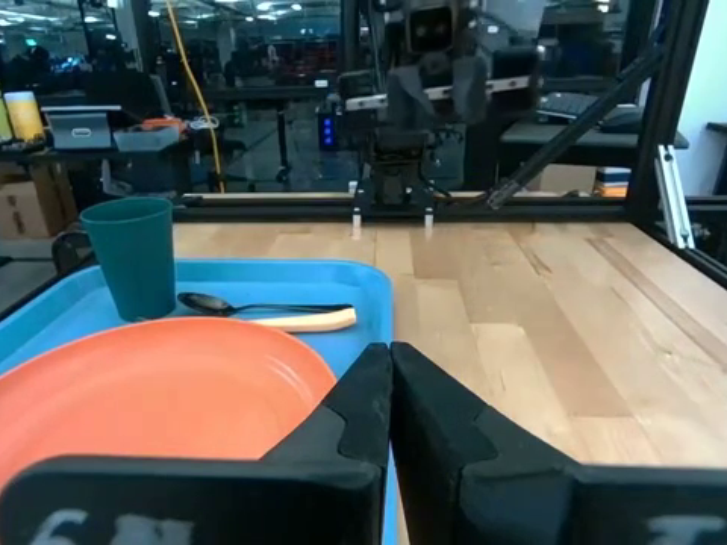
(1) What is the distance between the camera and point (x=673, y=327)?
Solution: The distance from the camera to point (x=673, y=327) is 47.7 centimeters.
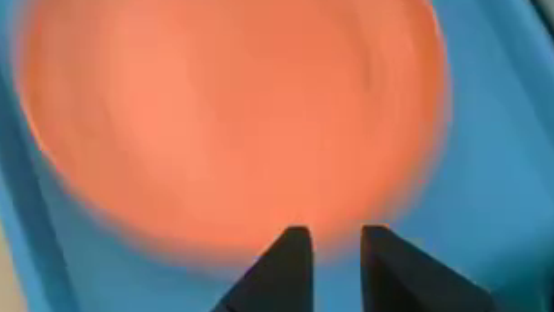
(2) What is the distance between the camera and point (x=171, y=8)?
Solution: The distance from the camera to point (x=171, y=8) is 36.3 centimeters.
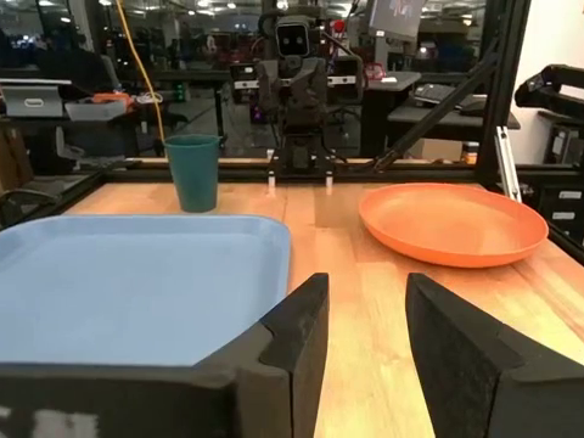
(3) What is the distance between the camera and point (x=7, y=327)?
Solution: The distance from the camera to point (x=7, y=327) is 37.0 centimeters.
